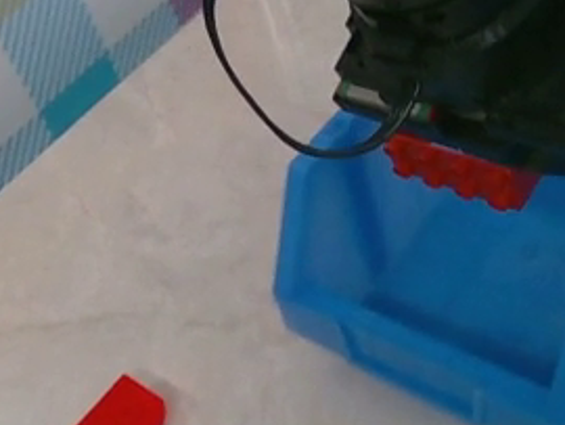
sensor-to-pixel x=15, y=13 distance - 652 millimeters
deeper object, the blue container seen at x=444, y=350 vs pixel x=528, y=310 - pixel x=528, y=310
lens-to-pixel x=199, y=197 distance - 555 millimeters
3D distance between pixel x=563, y=160 and the blue container seen at x=444, y=350 - 124 millimeters
depth to pixel x=38, y=88 - 693 millimeters
farther item, pixel x=245, y=9 vs pixel x=563, y=160 - pixel x=245, y=9
